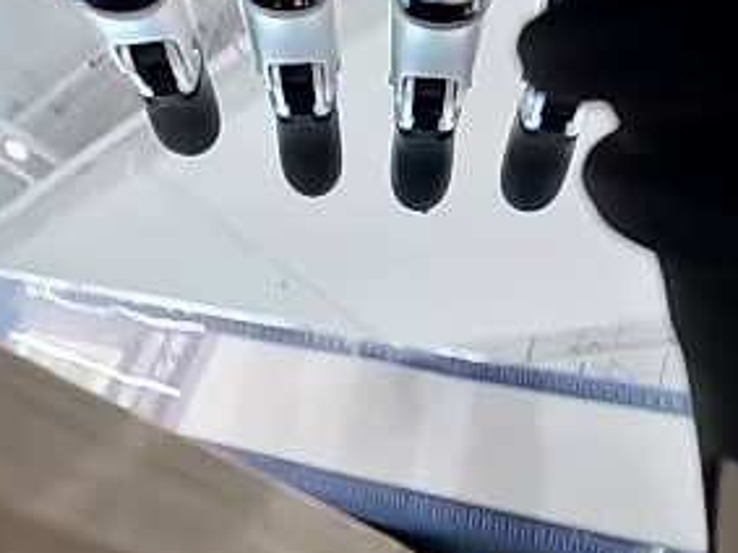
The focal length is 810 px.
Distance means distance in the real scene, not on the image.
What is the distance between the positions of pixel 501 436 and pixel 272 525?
0.185ft

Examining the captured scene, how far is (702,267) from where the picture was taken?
0.212ft

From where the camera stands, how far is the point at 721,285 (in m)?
0.065

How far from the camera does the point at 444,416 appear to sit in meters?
0.182

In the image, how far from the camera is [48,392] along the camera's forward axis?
0.132 m

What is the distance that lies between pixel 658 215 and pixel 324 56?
0.359 ft

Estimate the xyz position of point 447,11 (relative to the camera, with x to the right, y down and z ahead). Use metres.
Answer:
(0.014, -0.046, 0.154)

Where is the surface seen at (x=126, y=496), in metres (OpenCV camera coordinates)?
(-0.042, 0.038, 0.138)

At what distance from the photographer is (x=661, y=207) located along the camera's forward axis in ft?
0.208

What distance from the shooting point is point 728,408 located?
0.074 m

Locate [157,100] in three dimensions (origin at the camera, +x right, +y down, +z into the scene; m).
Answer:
(-0.037, -0.030, 0.150)

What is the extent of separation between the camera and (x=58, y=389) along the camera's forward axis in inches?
5.28

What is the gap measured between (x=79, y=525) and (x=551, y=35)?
110 millimetres

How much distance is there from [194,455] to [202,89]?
0.067 metres

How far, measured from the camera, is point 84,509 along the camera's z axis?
0.134 metres

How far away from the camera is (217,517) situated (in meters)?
0.146
